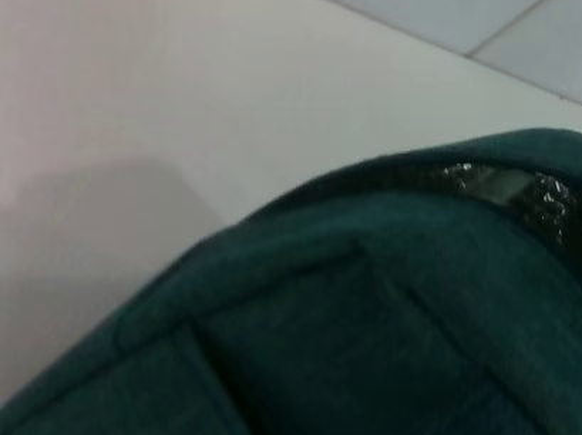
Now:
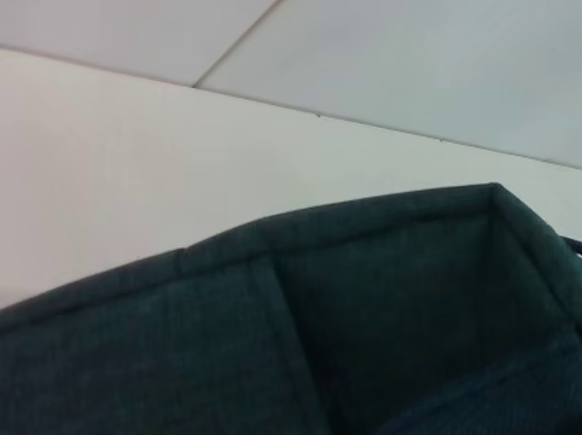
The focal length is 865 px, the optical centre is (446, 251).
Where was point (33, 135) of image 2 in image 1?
[342, 78]
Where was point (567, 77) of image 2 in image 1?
out of view
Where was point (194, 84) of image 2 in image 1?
[466, 54]
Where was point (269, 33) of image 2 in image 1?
[544, 13]
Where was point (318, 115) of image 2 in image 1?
[560, 98]
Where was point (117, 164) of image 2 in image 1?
[401, 114]
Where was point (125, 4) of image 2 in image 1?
out of view
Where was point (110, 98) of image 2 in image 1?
[399, 56]
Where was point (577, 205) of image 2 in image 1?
out of view
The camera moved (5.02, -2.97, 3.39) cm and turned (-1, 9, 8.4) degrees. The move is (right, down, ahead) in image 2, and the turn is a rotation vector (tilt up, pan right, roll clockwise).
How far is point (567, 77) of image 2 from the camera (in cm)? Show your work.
Same point in image 1: out of view, so can't triangulate
Estimated depth: about 63.0 cm
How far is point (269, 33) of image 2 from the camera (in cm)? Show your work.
Same point in image 1: (544, 13)
Lens distortion: small
With the camera's turn undone = (544, 13) rotated by (1, -9, -8.4) degrees = (371, -5)
Parallax in x = 371 - 269 = 102 px
Pixels from centre = 371 - 446 = -75 px
Depth = (focal length * move right - pixels from centre * move ahead) / parallax = (865 * 5.02 - (-75) * 3.39) / 102 = (4342.3 - (-254.25)) / 102 = 4596.55 / 102 = 45.1 cm
